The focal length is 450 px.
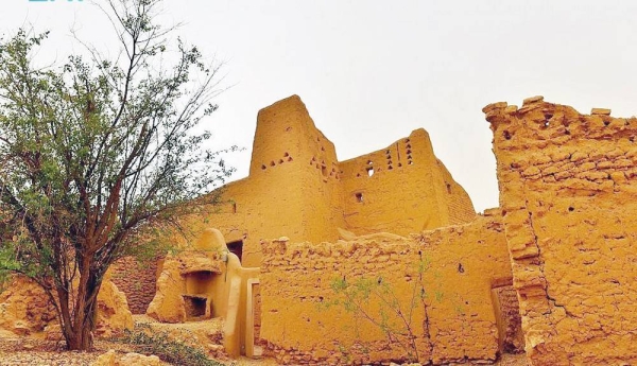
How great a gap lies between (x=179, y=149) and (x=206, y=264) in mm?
6160

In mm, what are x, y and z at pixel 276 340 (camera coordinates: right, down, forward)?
(-832, 3117, 8891)

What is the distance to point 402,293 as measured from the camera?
7.94 metres

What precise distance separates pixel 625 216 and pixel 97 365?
19.1ft

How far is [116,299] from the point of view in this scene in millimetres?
10039

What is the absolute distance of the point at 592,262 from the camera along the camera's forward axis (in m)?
4.98

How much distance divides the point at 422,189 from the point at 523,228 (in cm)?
1145

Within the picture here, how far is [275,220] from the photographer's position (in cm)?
1666

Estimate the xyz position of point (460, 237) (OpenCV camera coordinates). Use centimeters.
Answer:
(241, 92, 763)

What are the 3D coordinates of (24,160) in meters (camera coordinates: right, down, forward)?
(-4.54, -0.34, 6.93)

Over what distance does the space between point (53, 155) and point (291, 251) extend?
4606mm

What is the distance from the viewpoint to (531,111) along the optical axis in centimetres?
579

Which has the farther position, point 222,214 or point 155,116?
point 222,214

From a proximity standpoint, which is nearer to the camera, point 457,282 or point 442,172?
point 457,282

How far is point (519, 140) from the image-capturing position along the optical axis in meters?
5.71

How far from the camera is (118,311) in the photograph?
32.6 feet

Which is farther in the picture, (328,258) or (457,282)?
(328,258)

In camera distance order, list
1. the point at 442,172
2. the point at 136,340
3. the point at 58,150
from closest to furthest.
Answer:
the point at 58,150 → the point at 136,340 → the point at 442,172

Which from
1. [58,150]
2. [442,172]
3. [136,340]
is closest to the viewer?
[58,150]

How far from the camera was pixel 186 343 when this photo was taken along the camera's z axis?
388 inches

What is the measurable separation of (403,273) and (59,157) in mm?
6078

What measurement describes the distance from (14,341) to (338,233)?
38.3 feet

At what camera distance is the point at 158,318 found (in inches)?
507
